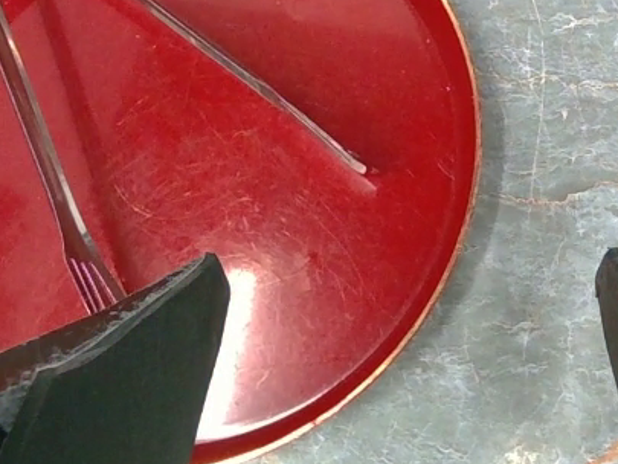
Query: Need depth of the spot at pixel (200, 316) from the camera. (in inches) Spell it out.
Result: five inches
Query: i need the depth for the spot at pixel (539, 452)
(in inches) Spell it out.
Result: eleven inches
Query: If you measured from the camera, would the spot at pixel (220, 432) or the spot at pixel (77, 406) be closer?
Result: the spot at pixel (77, 406)
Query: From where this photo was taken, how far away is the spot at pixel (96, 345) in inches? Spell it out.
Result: four inches
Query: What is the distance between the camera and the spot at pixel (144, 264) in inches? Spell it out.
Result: thirteen inches
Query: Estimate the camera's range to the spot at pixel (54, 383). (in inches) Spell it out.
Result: three inches
